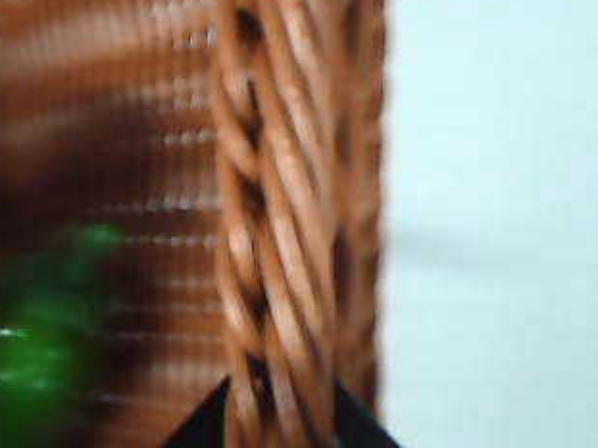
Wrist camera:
Q1. Of pixel (247, 358) and the slim green cucumber at pixel (16, 387), which lies nearer to the camera?
(A) the slim green cucumber at pixel (16, 387) (B) pixel (247, 358)
A1. (B) pixel (247, 358)

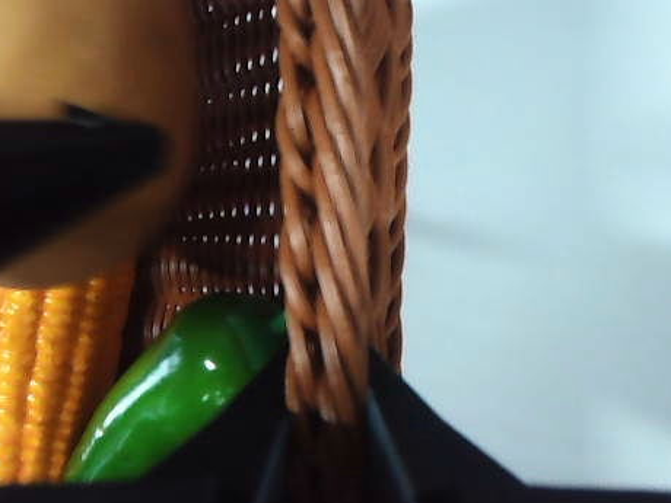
Q2. Of the cucumber at pixel (175, 385) and the corn at pixel (31, 379), which lies nearer to the camera?
(A) the cucumber (B) the corn
A2. (A) the cucumber

